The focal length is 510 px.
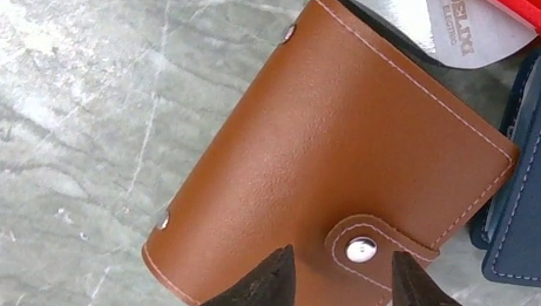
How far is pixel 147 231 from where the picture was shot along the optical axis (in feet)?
0.62

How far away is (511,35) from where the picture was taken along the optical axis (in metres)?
0.14

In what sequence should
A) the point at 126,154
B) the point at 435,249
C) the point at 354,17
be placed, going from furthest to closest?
the point at 126,154 > the point at 435,249 > the point at 354,17

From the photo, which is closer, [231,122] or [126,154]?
[231,122]

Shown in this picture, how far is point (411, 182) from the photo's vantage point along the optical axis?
0.486 ft

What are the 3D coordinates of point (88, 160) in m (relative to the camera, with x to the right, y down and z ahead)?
(-0.059, 0.003, 0.182)

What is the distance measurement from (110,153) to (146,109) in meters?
0.02

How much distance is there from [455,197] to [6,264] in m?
0.16

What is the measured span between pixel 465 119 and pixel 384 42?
32 millimetres

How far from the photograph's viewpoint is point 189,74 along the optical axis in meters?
0.17

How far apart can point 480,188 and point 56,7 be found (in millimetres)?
137

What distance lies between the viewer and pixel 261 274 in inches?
4.60

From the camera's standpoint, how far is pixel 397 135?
14.4 cm

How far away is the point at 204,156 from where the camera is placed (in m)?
0.17

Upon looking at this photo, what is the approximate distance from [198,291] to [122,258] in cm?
4.0

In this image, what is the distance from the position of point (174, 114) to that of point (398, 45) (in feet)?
0.24

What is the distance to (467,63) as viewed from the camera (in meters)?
0.14

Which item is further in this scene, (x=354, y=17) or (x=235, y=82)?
(x=235, y=82)

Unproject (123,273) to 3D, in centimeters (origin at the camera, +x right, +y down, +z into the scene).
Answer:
(-5.3, 4.5, 19.6)

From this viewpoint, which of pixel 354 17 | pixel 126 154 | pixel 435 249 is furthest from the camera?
pixel 126 154

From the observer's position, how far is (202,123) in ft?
0.57

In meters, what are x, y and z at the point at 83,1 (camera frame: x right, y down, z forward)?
(-0.053, -0.044, 0.164)

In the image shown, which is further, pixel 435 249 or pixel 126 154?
pixel 126 154
